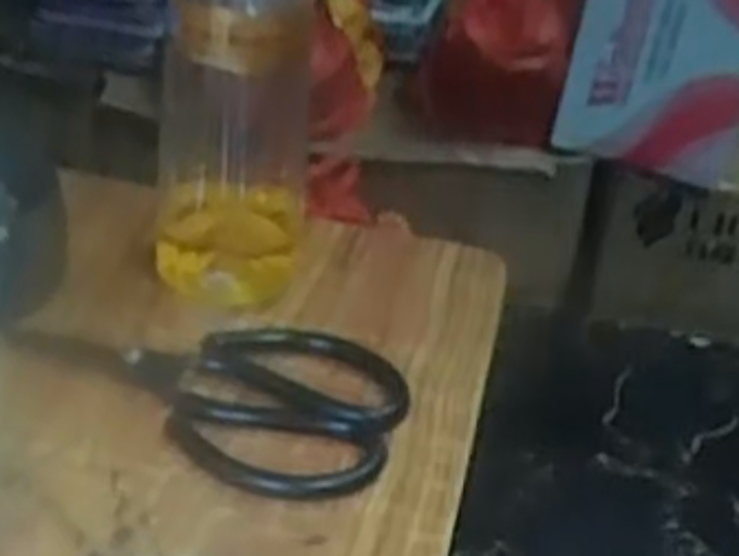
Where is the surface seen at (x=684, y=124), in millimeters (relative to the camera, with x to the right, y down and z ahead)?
(462, -225, 2000)

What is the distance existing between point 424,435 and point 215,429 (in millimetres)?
89

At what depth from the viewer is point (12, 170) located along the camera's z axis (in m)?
0.641

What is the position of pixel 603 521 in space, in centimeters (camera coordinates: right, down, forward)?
(28.6, 30.0, 165.1)

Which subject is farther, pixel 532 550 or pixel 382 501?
pixel 532 550

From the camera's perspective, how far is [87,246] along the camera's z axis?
63.5 centimetres

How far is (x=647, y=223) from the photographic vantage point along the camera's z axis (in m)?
1.948

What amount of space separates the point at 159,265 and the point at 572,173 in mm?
1269

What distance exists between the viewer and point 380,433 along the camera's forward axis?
1.825 ft

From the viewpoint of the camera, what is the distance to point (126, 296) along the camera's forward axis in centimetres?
61.8

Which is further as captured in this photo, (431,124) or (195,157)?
(431,124)

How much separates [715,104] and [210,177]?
1.484 metres

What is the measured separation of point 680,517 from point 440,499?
121.9cm

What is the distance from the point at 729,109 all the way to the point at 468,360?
4.970 ft

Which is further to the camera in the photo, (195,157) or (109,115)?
(109,115)

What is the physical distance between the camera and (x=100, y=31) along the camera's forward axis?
2.056 metres

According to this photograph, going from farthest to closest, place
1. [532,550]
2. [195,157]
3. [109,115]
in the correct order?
1. [109,115]
2. [532,550]
3. [195,157]

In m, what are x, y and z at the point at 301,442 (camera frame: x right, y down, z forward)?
(-0.028, 0.068, 0.546)

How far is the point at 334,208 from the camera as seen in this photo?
6.265 ft

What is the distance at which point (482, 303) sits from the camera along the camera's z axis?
648mm

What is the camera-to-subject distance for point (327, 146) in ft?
6.295

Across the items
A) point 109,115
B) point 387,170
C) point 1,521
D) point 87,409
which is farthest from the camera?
point 109,115

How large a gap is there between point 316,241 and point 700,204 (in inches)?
53.07
